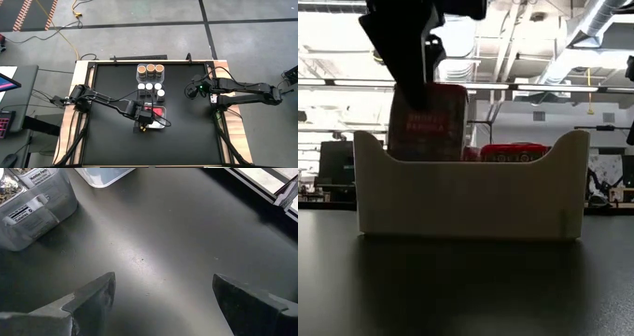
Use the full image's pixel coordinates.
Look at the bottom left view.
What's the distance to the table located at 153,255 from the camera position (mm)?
250 mm
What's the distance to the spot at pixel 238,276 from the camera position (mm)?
246 mm
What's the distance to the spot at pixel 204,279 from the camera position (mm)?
242 mm
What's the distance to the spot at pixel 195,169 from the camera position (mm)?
313 mm
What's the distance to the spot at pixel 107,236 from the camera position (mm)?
257 mm
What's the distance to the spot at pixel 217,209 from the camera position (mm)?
285 mm
